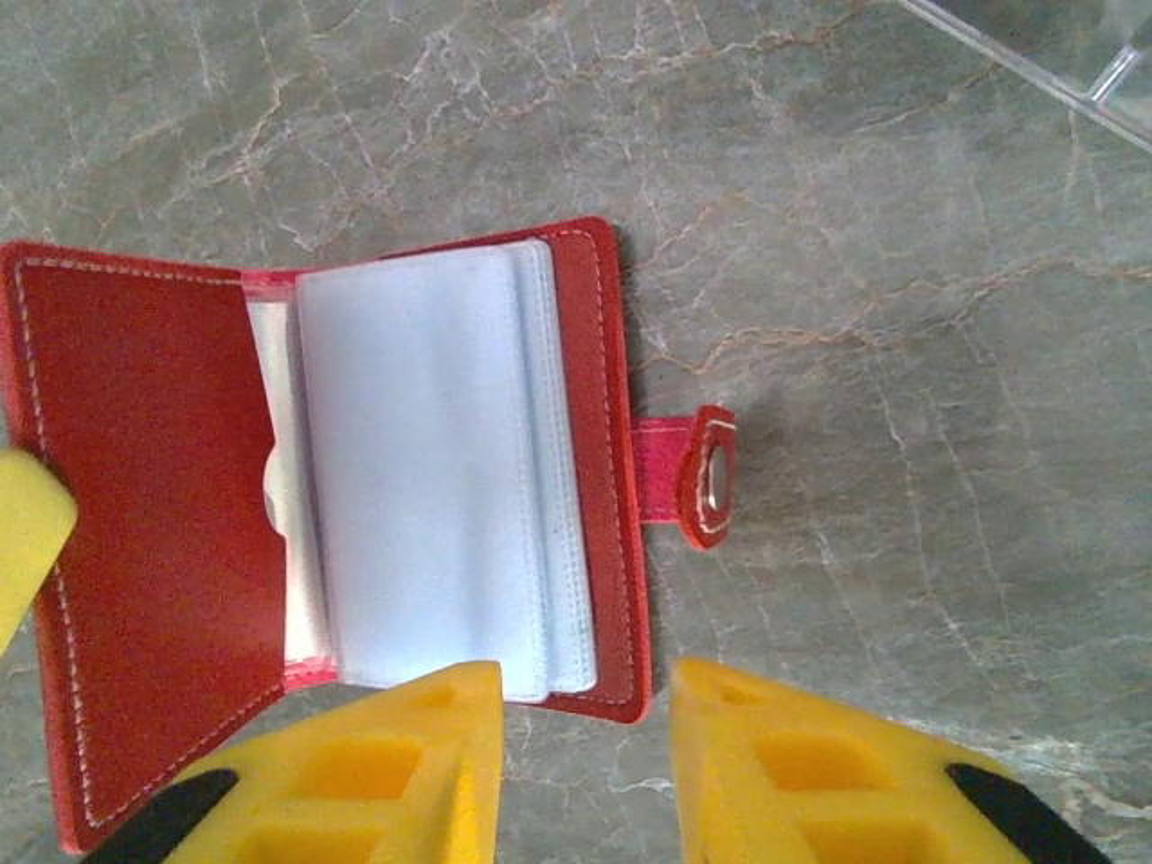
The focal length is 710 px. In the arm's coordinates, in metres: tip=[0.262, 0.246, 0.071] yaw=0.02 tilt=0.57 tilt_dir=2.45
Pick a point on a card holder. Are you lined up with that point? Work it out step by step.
Card holder: at (432, 468)
Spot straight below the gripper: (704, 575)
Error right in the picture: about -0.056 m
Error up in the picture: about 0.020 m
Picture right, in the arm's axes = (cos(yaw), sin(yaw)) = (cos(0.02), sin(0.02)) = (1.000, 0.020)
Picture up, in the arm's axes = (-sin(yaw), cos(yaw)) = (-0.020, 1.000)
Move = error right * picture right + error up * picture up = -0.056 * (1.000, 0.020) + 0.020 * (-0.020, 1.000) = (-0.056, 0.019) m
Target = tip + move = (0.262, 0.246) + (-0.056, 0.019) = (0.206, 0.265) m
Length of the move = sqrt((-0.056)^2 + 0.019^2) = 0.059 m
Lined up (within 0.02 m)? 0.059 >= 0.02, so no
